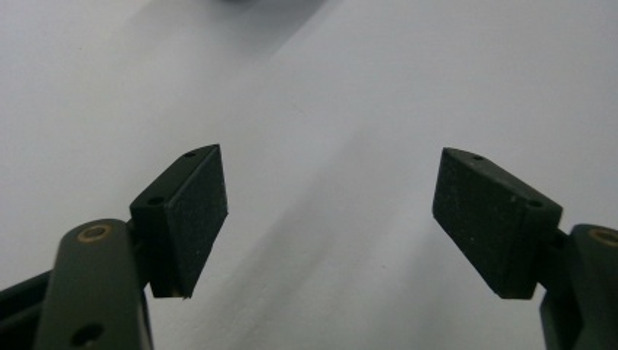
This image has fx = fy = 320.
- I need to know: is pixel x=153, y=212 nearer the camera than pixel x=6, y=185 is? True or false?
- True
- Length of the straight line joining pixel x=330, y=334 and pixel x=337, y=43?
- ~15.5 centimetres
- Pixel x=330, y=334 is how far from the camera?
- ~13.8 centimetres
